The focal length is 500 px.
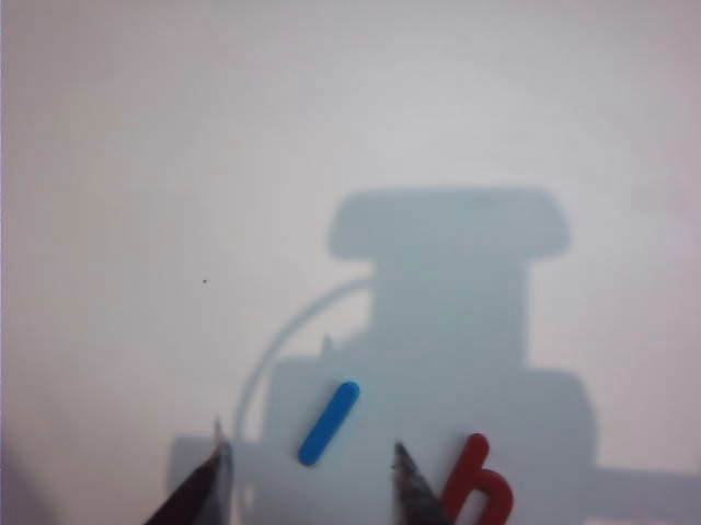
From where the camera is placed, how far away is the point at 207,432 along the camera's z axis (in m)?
0.186

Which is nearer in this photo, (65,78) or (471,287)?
(471,287)

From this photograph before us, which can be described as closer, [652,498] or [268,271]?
[652,498]

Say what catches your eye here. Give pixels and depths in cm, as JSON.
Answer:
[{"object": "blue bar", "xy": [328, 423], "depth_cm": 17.5}]

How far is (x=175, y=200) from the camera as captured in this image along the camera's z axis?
206mm

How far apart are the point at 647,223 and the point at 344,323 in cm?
11.0

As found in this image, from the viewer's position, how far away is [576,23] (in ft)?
0.614

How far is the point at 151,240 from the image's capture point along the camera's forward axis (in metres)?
0.205

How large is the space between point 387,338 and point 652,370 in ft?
0.283

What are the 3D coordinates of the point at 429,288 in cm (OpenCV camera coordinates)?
(2.6, 1.0, 18.0)

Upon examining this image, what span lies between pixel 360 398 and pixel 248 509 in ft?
0.185

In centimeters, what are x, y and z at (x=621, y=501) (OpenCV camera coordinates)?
(8.3, 7.5, 15.6)

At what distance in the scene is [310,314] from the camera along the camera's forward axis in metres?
0.186

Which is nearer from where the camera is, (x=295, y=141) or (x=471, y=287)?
(x=471, y=287)

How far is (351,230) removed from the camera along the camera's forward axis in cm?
18.9

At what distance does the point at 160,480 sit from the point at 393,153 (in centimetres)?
15.1

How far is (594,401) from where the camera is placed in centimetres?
16.3

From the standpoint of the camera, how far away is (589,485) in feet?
0.521
